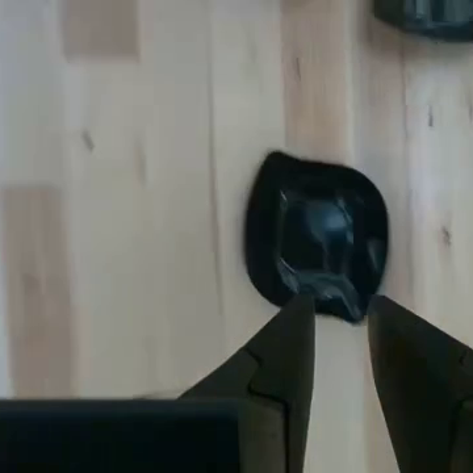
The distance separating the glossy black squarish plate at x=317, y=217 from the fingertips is 150mm.
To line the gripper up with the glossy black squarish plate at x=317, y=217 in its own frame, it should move 1mm to the left and 22mm down.
